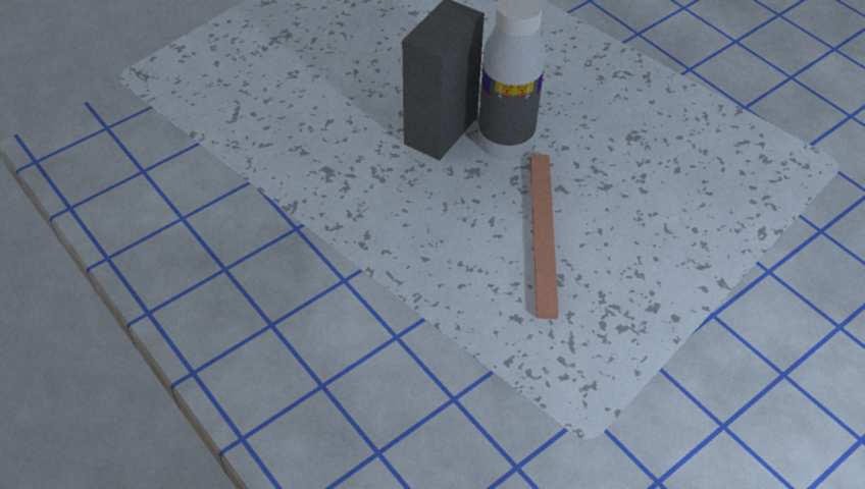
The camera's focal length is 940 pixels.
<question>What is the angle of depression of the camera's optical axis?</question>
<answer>51 degrees</answer>
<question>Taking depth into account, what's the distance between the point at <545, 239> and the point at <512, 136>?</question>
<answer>8.6 cm</answer>
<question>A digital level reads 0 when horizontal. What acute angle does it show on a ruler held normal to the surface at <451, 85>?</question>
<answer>0 degrees</answer>
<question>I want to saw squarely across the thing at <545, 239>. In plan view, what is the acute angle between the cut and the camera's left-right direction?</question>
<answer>1 degree</answer>
